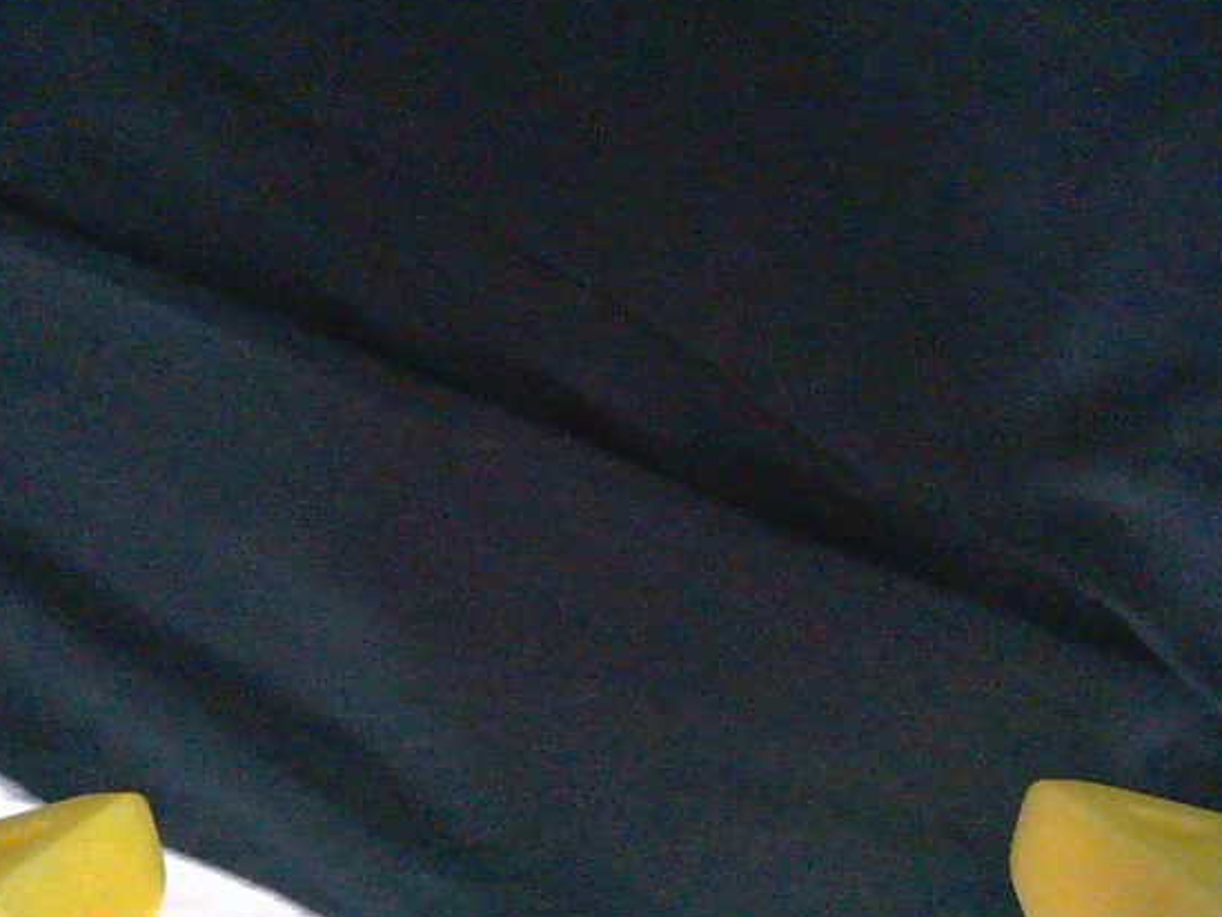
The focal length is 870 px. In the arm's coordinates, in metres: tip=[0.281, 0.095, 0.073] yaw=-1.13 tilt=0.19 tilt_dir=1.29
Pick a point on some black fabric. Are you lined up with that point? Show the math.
Black fabric: pixel (579, 455)
Spot straight below the gripper: (634, 597)
Gap right in the image ≈ -0.009 m
Gap up in the image ≈ 0.026 m
Image right, in the arm's axes = (cos(yaw), sin(yaw)) = (cos(-1.13), sin(-1.13)) = (0.427, -0.904)
Image up, in the arm's axes = (-sin(yaw), cos(yaw)) = (0.904, 0.427)
Move = gap right × image right + gap up × image up = -0.009 × (0.427, -0.904) + 0.026 × (0.904, 0.427) = (0.020, 0.019) m
Target = tip + move = (0.281, 0.095) + (0.020, 0.019) = (0.301, 0.114) m
Distance to move = √(0.020² + 0.019²) = 0.028 m
Lined up (within 0.02 m)? 0.028 ≥ 0.02, so no
